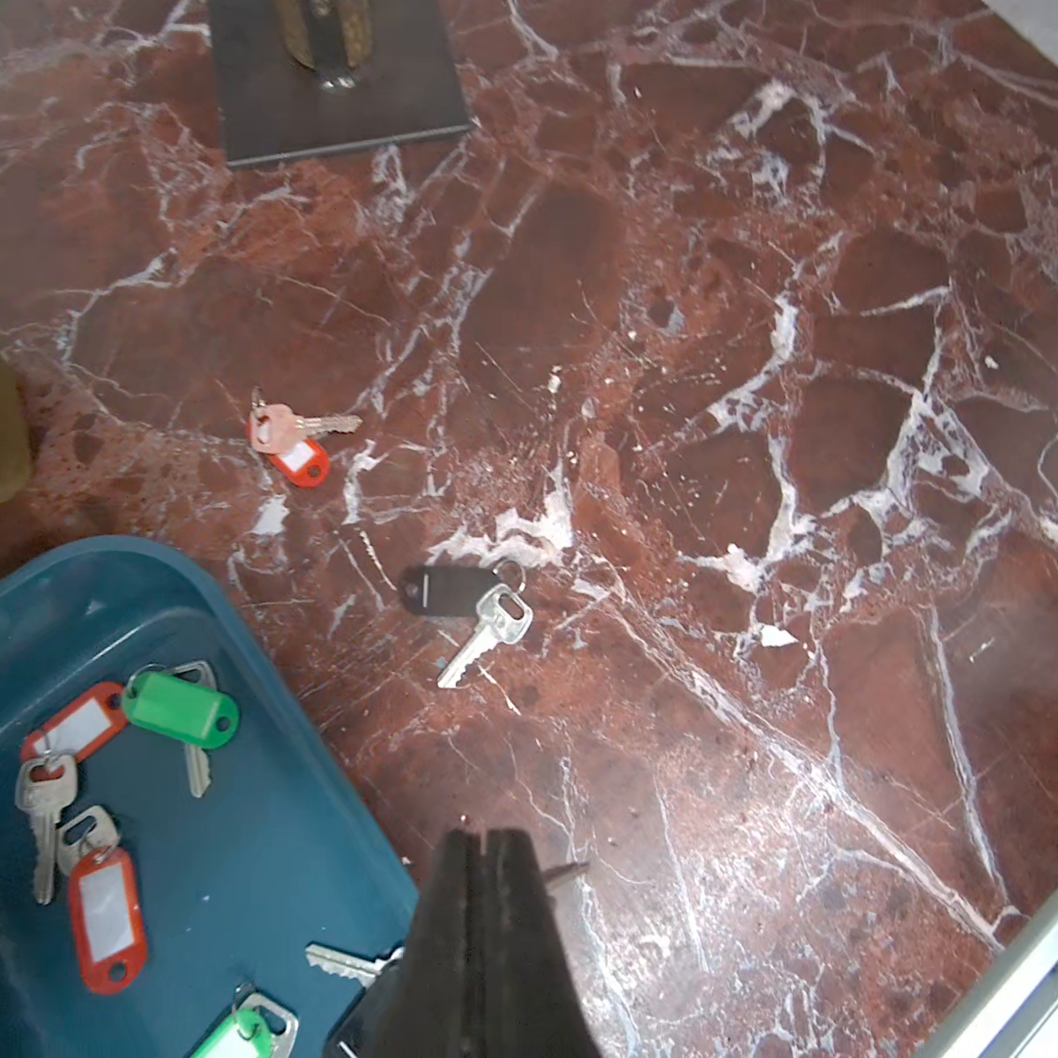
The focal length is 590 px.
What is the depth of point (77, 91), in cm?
34.9
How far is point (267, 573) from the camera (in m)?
0.282
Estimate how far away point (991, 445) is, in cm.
31.4
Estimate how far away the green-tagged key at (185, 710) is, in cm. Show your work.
Physical size ≈ 5.0 cm
Edge pixels: (125, 689), (237, 729)
Apparent size = sqrt((237 - 125)^2 + (729 - 689)^2) = 119 px
Depth = focal length * physical size / apparent size = 590 * 5.0 / 119 = 24.8 cm
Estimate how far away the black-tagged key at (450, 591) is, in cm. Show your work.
Physical size ≈ 4.0 cm
Edge pixels: (401, 589), (486, 593)
Apparent size = sqrt((486 - 401)^2 + (593 - 589)^2) = 85 px
Depth = focal length * physical size / apparent size = 590 * 4.0 / 85 = 27.8 cm
